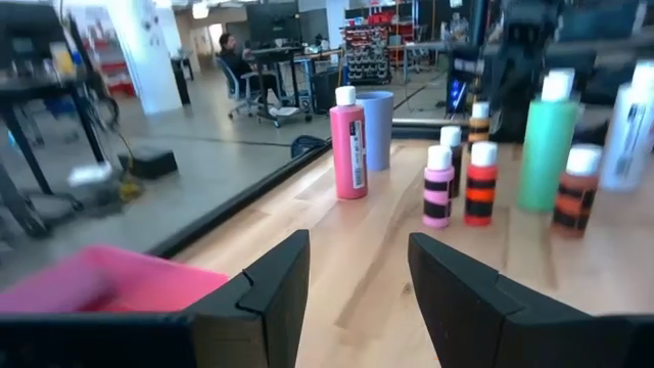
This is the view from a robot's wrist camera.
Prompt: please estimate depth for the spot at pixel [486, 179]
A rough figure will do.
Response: 38 centimeters

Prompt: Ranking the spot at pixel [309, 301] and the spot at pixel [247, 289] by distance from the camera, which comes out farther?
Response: The spot at pixel [309, 301]

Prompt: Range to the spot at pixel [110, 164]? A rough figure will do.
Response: 287 centimeters

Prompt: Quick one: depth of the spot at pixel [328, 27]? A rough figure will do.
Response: 467 centimeters

